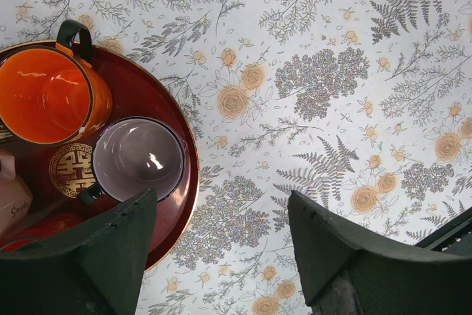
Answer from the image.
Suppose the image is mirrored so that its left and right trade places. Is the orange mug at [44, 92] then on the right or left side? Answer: right
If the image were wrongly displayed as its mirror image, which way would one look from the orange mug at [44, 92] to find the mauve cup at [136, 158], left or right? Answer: left
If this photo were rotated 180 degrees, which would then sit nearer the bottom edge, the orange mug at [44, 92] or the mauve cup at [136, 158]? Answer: the orange mug
